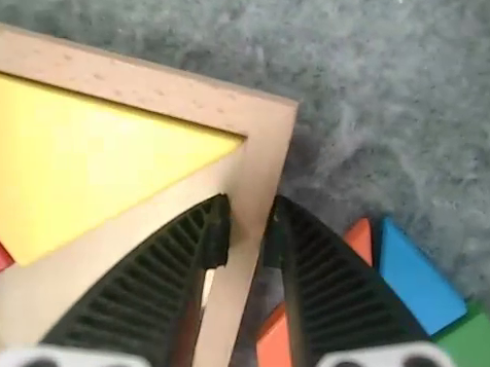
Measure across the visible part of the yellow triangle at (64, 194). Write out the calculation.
Physical size ≈ 4.3 cm
Endpoints: (49, 252), (91, 96)
Size in the image = √((91 - 49)² + (252 - 96)²) = 162 px
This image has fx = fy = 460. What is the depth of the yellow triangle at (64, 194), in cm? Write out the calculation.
Depth = focal length × physical size / size in the image = 460 × 4.3 / 162 = 12.2 cm
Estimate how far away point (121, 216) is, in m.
0.129
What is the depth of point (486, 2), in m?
0.120
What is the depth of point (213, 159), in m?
0.115
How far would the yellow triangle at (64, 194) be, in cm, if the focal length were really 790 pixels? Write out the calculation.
Depth = focal length × physical size / size in the image = 790 × 4.3 / 162 = 21.0 cm
